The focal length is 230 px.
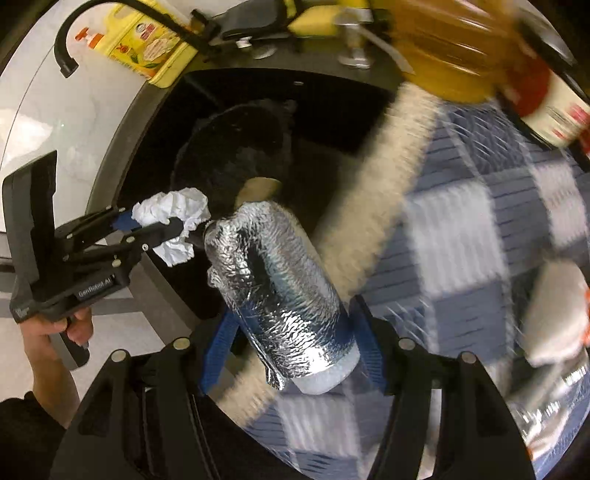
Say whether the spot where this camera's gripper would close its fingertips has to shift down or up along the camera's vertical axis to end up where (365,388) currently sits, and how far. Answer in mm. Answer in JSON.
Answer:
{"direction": "down", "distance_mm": 82}

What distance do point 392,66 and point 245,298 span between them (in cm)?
25.2

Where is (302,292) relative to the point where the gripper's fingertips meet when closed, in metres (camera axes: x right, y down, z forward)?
(0.003, -0.017, -0.036)

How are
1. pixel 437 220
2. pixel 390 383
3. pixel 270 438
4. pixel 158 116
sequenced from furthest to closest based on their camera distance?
pixel 158 116, pixel 270 438, pixel 437 220, pixel 390 383

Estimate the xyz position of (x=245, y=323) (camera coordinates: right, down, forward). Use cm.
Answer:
(-2.1, 3.5, 9.6)

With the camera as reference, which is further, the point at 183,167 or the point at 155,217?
the point at 183,167

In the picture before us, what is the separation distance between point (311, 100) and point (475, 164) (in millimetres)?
201

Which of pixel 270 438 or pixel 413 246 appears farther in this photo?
pixel 270 438

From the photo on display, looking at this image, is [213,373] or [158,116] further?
[158,116]

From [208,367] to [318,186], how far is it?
159 millimetres

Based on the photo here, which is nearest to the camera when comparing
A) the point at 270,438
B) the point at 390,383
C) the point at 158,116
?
the point at 390,383

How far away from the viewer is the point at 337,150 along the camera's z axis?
0.19 metres

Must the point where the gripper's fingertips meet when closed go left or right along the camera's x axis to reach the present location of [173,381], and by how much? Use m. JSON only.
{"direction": "left", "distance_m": 0.038}

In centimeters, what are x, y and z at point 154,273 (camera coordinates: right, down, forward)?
(-18.8, 3.8, 26.5)

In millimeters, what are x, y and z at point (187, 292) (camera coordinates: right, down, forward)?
(-127, 57, 249)

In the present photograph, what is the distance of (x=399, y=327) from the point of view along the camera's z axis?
0.15 m

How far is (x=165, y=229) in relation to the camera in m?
0.16

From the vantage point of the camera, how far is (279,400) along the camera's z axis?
7.01 inches

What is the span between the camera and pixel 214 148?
1.101 feet

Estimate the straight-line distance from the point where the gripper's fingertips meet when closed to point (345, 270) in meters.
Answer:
0.06

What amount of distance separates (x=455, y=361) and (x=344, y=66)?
269 millimetres

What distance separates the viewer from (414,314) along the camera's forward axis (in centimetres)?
14.5

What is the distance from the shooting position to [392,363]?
6.5 cm

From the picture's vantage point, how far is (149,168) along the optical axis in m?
0.37

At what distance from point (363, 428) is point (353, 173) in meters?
0.22

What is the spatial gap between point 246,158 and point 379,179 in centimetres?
20.9

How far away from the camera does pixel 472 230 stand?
0.13 meters
